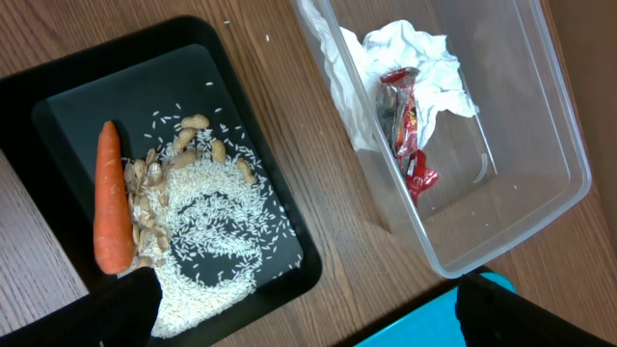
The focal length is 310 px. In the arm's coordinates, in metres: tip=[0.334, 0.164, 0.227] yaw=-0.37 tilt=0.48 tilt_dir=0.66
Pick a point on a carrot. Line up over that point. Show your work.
Carrot: pixel (114, 246)
Going straight down, the gripper lands at: (250, 197)
Error right in the image ≈ -0.119 m
Error up in the image ≈ -0.036 m
Image right, in the arm's axes = (cos(yaw), sin(yaw)) = (cos(-0.37), sin(-0.37)) = (0.932, -0.362)
Image up, in the arm's axes = (-sin(yaw), cos(yaw)) = (0.362, 0.932)
Move = error right × image right + error up × image up = -0.119 × (0.932, -0.362) + (-0.036) × (0.362, 0.932) = (-0.124, 0.010) m
Target = tip + move = (0.334, 0.164) + (-0.124, 0.010) = (0.210, 0.174) m
Length of the move = √((-0.124)² + 0.010²) = 0.124 m
Lined up already (within 0.02 m)? 0.124 ≥ 0.02, so no
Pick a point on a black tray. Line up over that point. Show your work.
Black tray: pixel (52, 162)
Going straight down, the gripper lands at: (250, 197)
Error right in the image ≈ -0.174 m
Error up in the image ≈ 0.036 m
Image right, in the arm's axes = (cos(yaw), sin(yaw)) = (cos(-0.37), sin(-0.37)) = (0.932, -0.362)
Image up, in the arm's axes = (-sin(yaw), cos(yaw)) = (0.362, 0.932)
Move = error right × image right + error up × image up = -0.174 × (0.932, -0.362) + 0.036 × (0.362, 0.932) = (-0.149, 0.097) m
Target = tip + move = (0.334, 0.164) + (-0.149, 0.097) = (0.185, 0.261) m
Length of the move = √((-0.149)² + 0.097²) = 0.178 m
Lined up already (within 0.02 m)? 0.178 ≥ 0.02, so no
